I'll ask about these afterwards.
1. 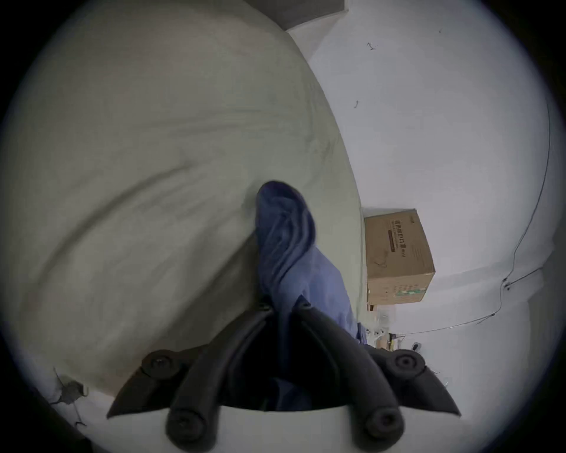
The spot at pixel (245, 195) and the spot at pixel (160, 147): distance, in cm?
6.8
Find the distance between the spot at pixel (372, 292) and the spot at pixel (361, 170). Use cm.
90.4
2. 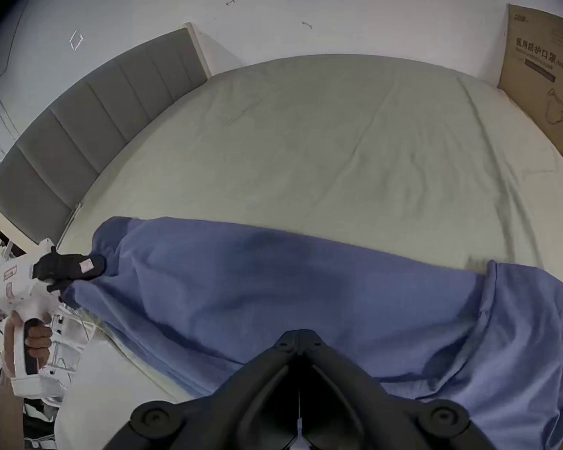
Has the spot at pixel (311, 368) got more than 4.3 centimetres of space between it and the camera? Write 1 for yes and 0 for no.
1
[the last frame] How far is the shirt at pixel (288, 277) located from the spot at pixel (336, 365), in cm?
11.4
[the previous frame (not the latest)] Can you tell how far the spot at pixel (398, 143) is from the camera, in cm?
84.4
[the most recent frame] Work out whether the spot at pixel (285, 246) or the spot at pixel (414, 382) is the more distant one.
spot at pixel (285, 246)
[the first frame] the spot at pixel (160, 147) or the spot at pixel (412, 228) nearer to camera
spot at pixel (160, 147)
